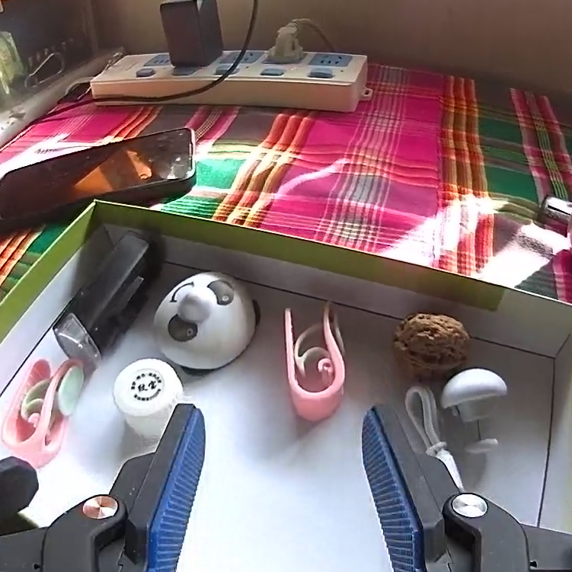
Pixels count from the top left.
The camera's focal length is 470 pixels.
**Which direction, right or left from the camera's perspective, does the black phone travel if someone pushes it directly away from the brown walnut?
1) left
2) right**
1

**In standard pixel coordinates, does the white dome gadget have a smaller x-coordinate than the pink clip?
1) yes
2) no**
1

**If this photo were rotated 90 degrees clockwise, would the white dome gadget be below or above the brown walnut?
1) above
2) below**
1

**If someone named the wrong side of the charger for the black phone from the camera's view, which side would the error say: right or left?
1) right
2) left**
1

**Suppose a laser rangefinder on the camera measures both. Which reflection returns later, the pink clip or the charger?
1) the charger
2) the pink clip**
1

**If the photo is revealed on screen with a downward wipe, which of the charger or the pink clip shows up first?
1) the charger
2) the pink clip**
1

